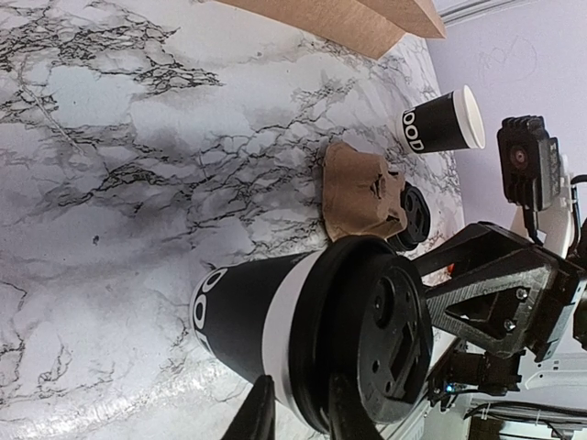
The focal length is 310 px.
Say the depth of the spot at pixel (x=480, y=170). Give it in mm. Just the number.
619
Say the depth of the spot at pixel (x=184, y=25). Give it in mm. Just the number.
191
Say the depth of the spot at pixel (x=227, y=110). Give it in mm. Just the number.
217
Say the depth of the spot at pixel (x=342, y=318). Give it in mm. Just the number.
96
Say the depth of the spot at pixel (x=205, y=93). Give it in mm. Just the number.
204
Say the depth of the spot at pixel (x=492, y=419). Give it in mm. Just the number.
591
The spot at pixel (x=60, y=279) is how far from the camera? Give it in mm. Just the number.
131
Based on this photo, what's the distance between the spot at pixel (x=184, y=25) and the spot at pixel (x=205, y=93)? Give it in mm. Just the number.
61
